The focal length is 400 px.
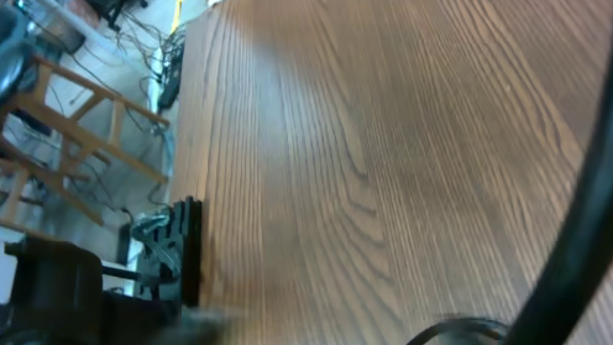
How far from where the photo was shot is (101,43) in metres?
2.53

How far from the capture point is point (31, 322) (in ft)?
0.87

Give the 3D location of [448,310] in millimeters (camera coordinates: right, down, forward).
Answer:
(100, 98, 272)

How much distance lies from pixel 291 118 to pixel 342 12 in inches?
6.10

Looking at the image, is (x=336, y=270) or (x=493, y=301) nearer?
(x=493, y=301)

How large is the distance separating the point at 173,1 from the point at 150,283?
95.91 inches

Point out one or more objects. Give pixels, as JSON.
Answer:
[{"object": "black cable", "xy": [600, 199]}]

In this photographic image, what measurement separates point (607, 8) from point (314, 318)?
1.149ft

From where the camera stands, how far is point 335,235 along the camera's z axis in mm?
355

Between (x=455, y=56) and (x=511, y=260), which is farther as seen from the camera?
(x=455, y=56)

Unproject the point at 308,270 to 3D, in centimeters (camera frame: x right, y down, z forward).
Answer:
(0.2, 8.6, 35.4)

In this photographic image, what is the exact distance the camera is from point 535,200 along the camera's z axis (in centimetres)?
27.4

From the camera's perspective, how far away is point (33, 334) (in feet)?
0.88

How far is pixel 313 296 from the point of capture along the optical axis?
0.34m

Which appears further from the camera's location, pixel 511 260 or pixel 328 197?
pixel 328 197

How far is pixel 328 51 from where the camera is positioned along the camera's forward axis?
481 mm

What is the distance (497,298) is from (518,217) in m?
0.06

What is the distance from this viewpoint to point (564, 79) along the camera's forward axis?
0.996 feet
